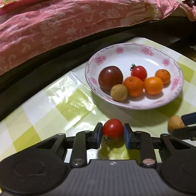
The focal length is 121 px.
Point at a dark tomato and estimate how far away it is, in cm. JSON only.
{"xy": [110, 77], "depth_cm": 19.0}
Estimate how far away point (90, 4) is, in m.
0.212
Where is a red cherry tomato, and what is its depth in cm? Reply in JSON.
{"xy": [112, 128], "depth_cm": 14.4}
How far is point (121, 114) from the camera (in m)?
0.192
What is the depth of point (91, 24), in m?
0.244
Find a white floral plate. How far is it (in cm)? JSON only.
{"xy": [146, 106], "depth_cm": 16.9}
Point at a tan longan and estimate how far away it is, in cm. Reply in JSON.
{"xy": [119, 92], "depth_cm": 17.7}
